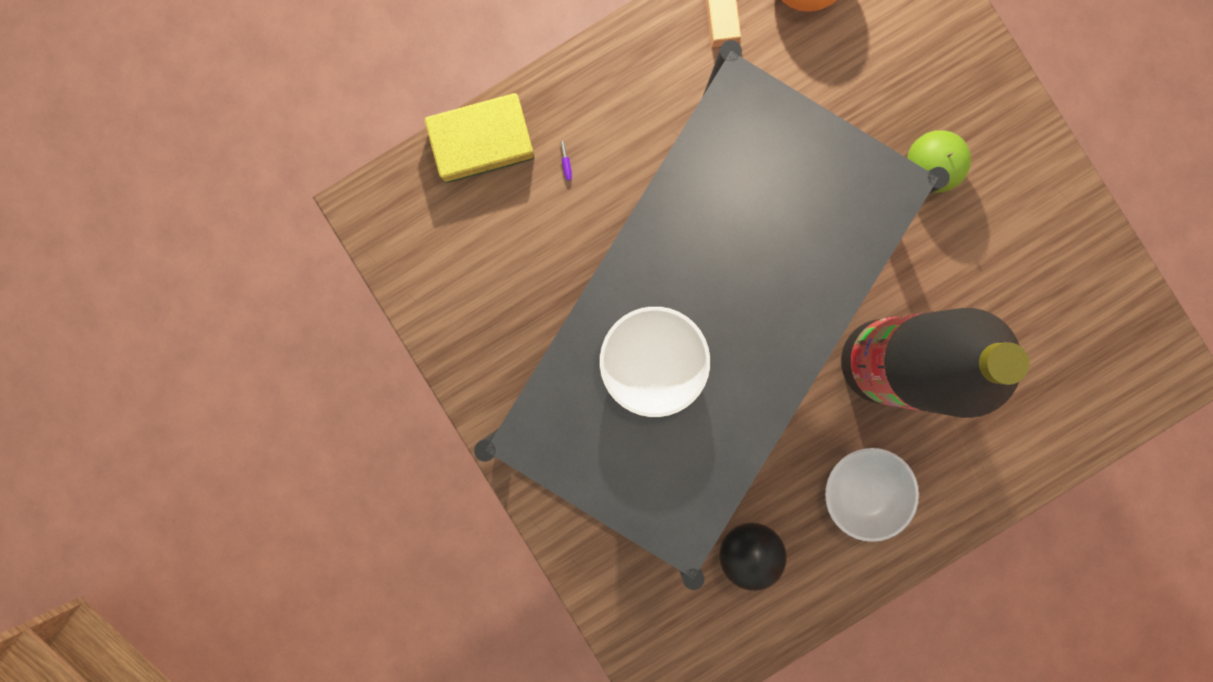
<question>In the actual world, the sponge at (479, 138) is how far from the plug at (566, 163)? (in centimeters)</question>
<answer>9.1 cm</answer>
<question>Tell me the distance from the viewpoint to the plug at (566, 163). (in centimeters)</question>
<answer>99.5 cm</answer>
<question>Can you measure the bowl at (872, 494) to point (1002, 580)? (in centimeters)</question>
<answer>94.1 cm</answer>
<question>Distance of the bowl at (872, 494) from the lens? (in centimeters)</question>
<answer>99.4 cm</answer>
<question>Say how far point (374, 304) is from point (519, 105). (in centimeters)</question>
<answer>89.0 cm</answer>
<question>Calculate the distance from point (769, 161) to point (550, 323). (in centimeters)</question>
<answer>29.8 cm</answer>
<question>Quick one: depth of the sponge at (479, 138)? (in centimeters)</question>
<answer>97.1 cm</answer>
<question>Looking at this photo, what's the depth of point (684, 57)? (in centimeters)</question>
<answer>100.5 cm</answer>
